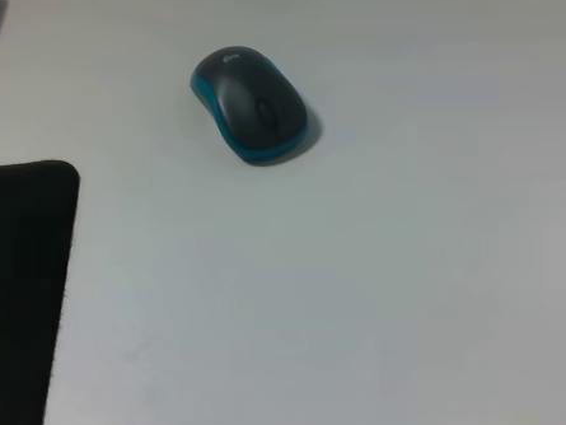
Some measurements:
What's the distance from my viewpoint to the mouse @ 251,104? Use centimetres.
49.2 centimetres
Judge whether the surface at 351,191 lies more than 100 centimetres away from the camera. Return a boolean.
false
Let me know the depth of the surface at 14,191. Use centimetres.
50.4 centimetres
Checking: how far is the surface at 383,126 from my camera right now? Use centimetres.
52.0 centimetres
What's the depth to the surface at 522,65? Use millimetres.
548 millimetres
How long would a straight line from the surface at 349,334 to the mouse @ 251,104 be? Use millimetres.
162 millimetres
